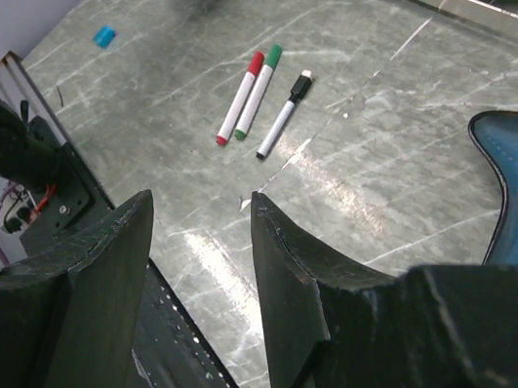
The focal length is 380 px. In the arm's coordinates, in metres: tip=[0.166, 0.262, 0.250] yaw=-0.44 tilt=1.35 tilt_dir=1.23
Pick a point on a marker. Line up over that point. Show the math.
Marker: at (301, 85)
Spot straight below the gripper: (319, 281)
Error right in the image ≈ 0.007 m, after correcting for the viewing angle (in raw pixels, the point is left of the landing spot)
Error up in the image ≈ 0.202 m
Image right, in the arm's axes = (cos(yaw), sin(yaw)) = (cos(-0.44), sin(-0.44)) = (0.905, -0.426)
Image up, in the arm's axes = (-sin(yaw), cos(yaw)) = (0.426, 0.905)
Move = error right × image right + error up × image up = 0.007 × (0.905, -0.426) + 0.202 × (0.426, 0.905) = (0.092, 0.180) m
Goal = tip + move = (0.166, 0.262) + (0.092, 0.180) = (0.258, 0.442) m
Distance to move = √(0.092² + 0.180²) = 0.202 m
Already lined up (within 0.02 m)? 0.202 ≥ 0.02, so no
